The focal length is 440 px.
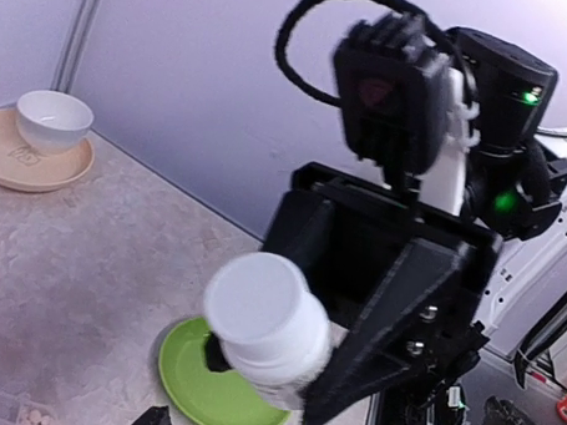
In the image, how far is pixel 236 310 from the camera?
0.375 feet

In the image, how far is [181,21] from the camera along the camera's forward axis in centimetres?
68.2

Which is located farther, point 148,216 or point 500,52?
point 148,216

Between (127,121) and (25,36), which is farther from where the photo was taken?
(127,121)

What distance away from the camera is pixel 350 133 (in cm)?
15.4

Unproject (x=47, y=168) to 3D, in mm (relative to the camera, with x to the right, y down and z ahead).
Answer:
(-337, -61, 567)

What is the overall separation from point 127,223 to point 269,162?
0.26 metres

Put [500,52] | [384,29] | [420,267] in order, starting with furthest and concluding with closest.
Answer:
[500,52]
[420,267]
[384,29]

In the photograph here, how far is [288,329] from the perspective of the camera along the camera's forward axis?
0.357 ft

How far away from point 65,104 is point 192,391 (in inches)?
18.51

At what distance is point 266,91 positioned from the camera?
0.68 m

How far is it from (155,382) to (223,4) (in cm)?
55.7

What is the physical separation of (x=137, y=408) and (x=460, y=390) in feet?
1.51

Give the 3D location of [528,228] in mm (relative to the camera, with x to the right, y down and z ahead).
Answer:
(152, 10, 244)

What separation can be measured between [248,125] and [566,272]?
600 millimetres

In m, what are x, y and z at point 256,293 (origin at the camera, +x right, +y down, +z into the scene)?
(-0.007, 0.022, 0.116)

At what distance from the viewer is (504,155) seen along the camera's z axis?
0.723 feet

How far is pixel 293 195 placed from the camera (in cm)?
18.5

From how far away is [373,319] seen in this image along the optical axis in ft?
0.46

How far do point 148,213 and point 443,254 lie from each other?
525mm

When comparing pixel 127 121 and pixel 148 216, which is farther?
pixel 127 121

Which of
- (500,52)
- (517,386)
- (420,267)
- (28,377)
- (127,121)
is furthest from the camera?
(127,121)

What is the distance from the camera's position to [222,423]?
39.4 centimetres
